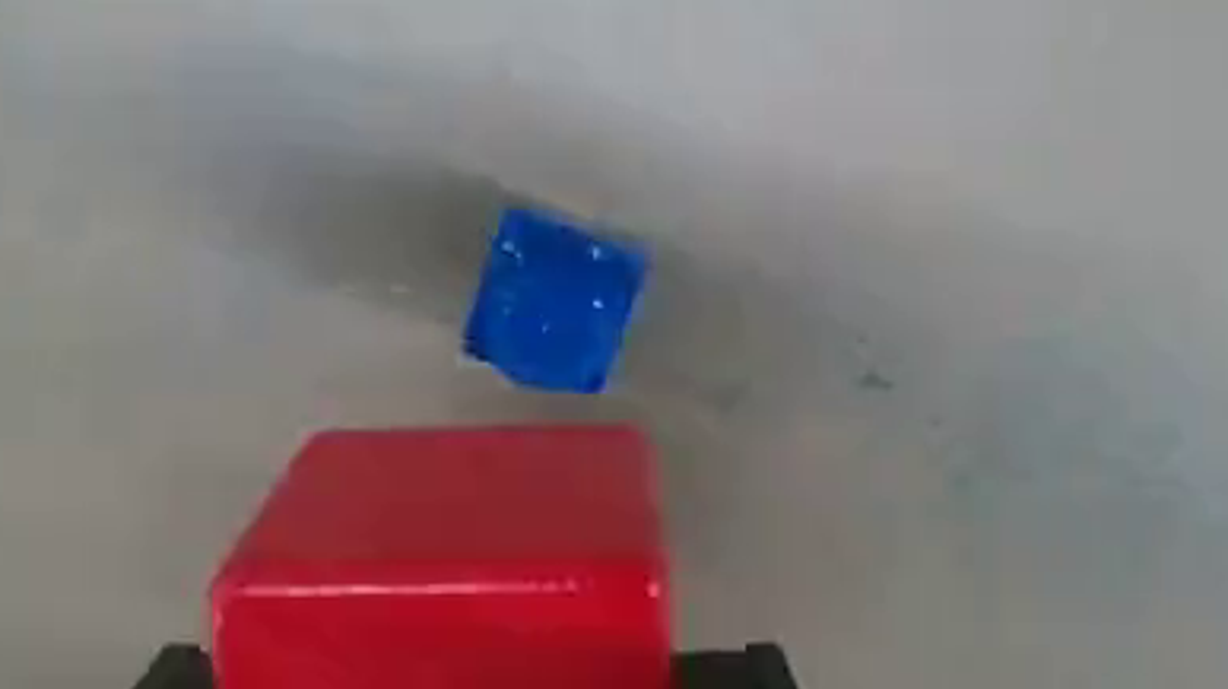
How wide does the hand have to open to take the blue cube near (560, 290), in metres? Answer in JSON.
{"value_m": 0.031}
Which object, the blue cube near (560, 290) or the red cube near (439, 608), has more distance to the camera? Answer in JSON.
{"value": "blue cube"}
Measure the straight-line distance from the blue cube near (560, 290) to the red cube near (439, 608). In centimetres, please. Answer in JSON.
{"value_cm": 13.3}
